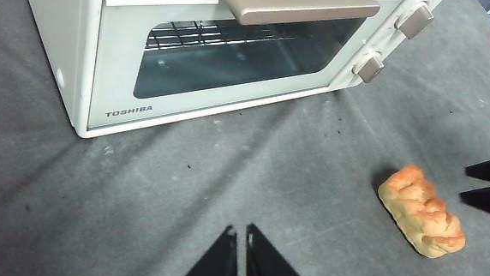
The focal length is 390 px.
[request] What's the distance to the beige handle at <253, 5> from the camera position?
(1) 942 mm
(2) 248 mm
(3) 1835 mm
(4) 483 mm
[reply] 2
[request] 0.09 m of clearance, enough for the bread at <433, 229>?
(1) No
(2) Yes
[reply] 2
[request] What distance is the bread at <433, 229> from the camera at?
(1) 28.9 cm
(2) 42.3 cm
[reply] 2
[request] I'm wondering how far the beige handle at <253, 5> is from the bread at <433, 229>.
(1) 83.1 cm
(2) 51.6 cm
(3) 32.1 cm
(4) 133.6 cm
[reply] 3
